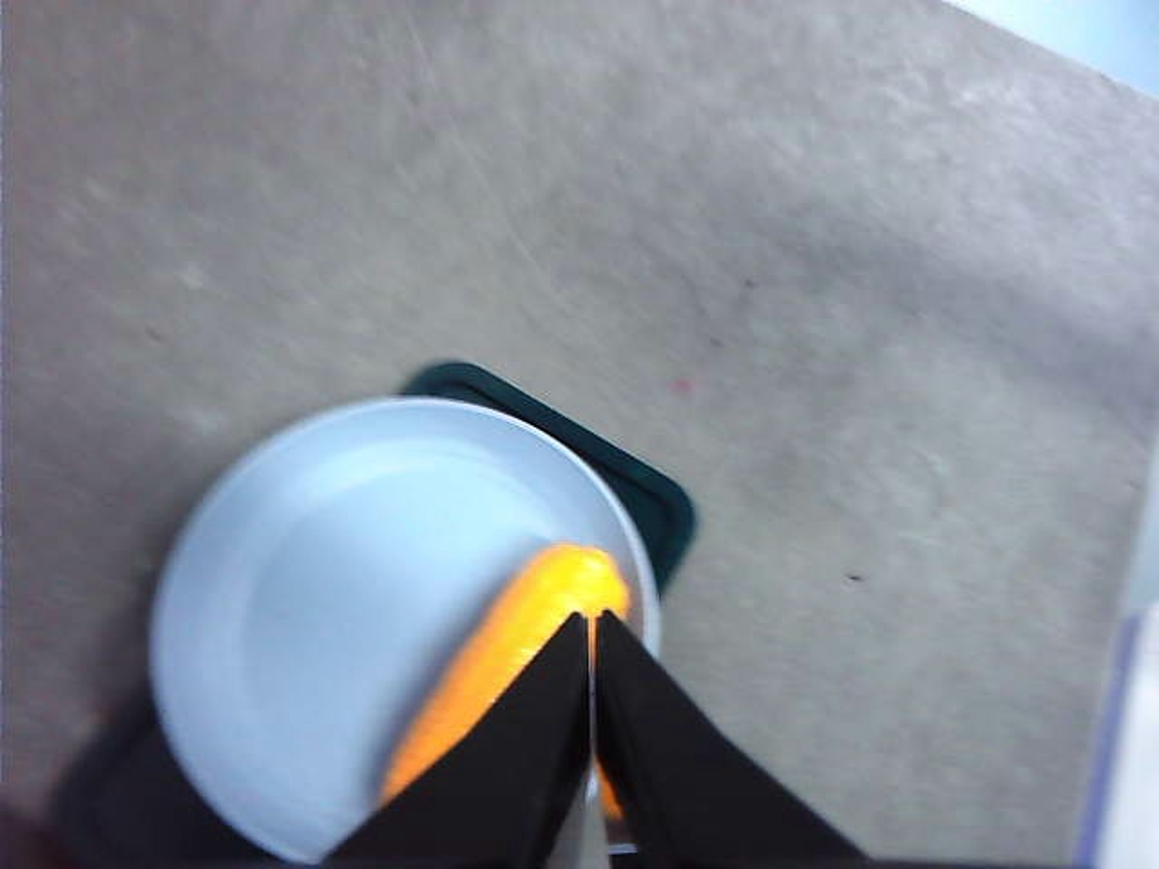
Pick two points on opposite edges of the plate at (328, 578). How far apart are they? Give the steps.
Real span: about 19.8 cm
Opposite edges: (163, 731), (588, 467)
Apparent span = sqrt((588 - 163)^2 + (731 - 467)^2) = 500 px
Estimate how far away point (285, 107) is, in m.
0.521
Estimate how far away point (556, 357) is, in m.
0.455
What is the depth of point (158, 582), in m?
0.368
